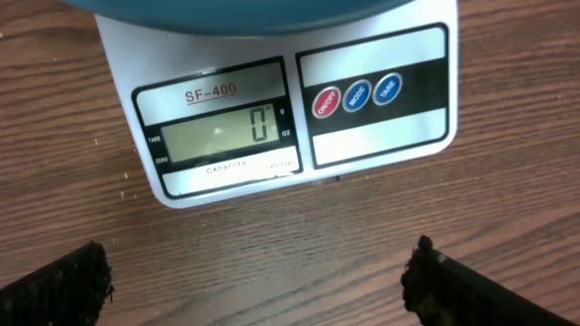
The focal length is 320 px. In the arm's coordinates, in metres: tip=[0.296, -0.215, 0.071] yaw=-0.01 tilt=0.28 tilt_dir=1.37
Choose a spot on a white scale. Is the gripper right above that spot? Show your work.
White scale: at (261, 113)
Going straight down, the gripper lands at: (255, 192)
Error right in the picture ≈ 0.003 m
Error up in the picture ≈ 0.040 m
Picture right, in the arm's axes = (cos(yaw), sin(yaw)) = (cos(-0.01), sin(-0.01)) = (1.000, -0.010)
Picture up, in the arm's axes = (-sin(yaw), cos(yaw)) = (0.010, 1.000)
Move = error right × picture right + error up × picture up = 0.003 × (1.000, -0.010) + 0.040 × (0.010, 1.000) = (0.003, 0.040) m
Target = tip + move = (0.296, -0.215) + (0.003, 0.040) = (0.299, -0.175) m
Length of the move = √(0.003² + 0.040²) = 0.040 m
Lined up (within 0.02 m)? 0.040 ≥ 0.02, so no
